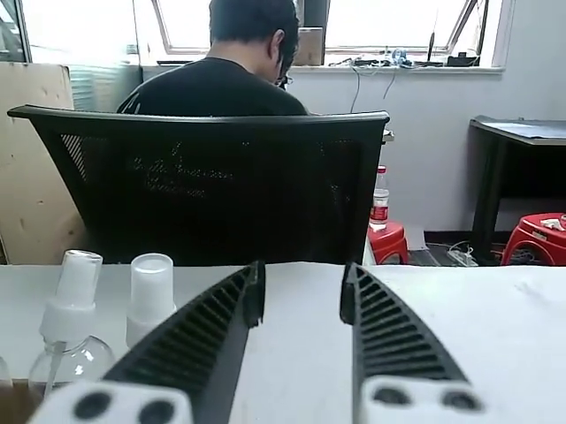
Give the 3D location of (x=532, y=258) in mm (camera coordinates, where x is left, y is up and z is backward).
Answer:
(-878, -169, -1454)

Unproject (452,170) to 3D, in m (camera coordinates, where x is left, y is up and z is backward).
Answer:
(-0.853, 0.222, -2.113)

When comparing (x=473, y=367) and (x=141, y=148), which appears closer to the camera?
(x=473, y=367)

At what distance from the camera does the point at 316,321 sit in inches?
15.52

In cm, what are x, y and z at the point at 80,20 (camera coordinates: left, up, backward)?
(92.4, 83.9, -175.1)

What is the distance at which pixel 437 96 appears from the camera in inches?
79.29

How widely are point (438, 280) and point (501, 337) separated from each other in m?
0.104

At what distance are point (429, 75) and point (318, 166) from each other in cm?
166.9

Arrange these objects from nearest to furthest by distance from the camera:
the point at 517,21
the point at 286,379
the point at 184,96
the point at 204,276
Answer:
the point at 286,379 → the point at 204,276 → the point at 184,96 → the point at 517,21

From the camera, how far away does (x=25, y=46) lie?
144.5 centimetres

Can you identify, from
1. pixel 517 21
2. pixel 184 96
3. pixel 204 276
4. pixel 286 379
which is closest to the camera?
pixel 286 379

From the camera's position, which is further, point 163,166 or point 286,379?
point 163,166

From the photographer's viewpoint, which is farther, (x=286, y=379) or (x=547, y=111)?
(x=547, y=111)

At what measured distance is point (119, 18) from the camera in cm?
205.9

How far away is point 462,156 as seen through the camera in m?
2.094

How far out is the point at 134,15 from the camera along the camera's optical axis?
2.151 m

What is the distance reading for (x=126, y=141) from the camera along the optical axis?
0.549 m

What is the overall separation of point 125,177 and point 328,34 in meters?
1.817

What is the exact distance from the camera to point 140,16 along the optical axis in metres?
2.163

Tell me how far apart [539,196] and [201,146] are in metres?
1.976

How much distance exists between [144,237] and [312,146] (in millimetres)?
316

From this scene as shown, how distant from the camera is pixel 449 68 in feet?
6.458

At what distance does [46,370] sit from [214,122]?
1.272 ft
